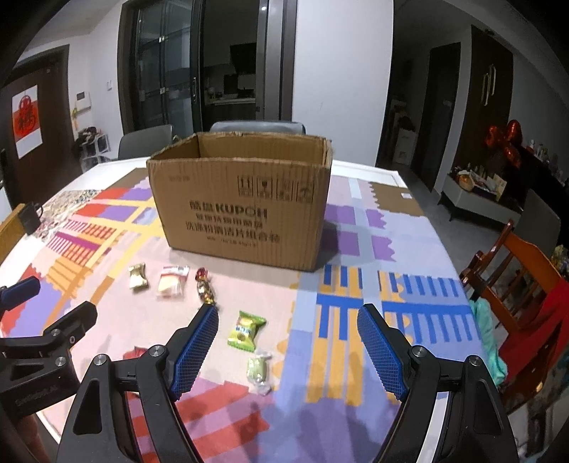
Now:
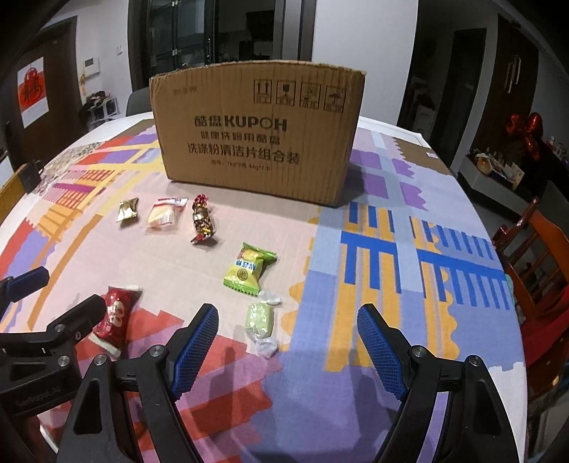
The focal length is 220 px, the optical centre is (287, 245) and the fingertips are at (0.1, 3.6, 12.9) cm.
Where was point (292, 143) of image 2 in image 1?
[273, 227]
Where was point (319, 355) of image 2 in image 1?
[301, 392]
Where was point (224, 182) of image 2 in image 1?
[219, 253]
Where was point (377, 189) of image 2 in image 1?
[349, 247]
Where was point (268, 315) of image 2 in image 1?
[262, 366]
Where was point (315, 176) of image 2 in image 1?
[293, 251]
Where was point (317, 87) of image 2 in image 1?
[290, 183]
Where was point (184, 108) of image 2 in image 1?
[180, 192]
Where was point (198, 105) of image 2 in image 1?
[192, 192]
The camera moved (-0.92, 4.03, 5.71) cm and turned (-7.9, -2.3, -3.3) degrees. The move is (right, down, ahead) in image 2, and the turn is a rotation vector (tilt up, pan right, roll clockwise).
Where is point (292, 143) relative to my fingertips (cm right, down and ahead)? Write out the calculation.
In image 1: (273, 227)
Lens distortion: too large to triangulate
Estimated depth ≈ 19.3 cm
Right of the camera ≈ 0.5 cm
Down from the camera ≈ -9.7 cm
Offset = (right, down, depth) − fingertips = (0.5, -9.7, 19.3) − (0.1, 3.6, 12.9) = (0.4, -13.3, 6.4) cm
Is that point where the fingertips would close? no
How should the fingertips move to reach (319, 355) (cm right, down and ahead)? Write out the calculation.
In image 1: (301, 392)
Lens distortion: too large to triangulate
Estimated depth ≈ 13.8 cm
Right of the camera ≈ 2.2 cm
Down from the camera ≈ 7.7 cm
Offset = (right, down, depth) − fingertips = (2.2, 7.7, 13.8) − (0.1, 3.6, 12.9) = (2.1, 4.1, 0.9) cm
Is that point where the fingertips would close? no
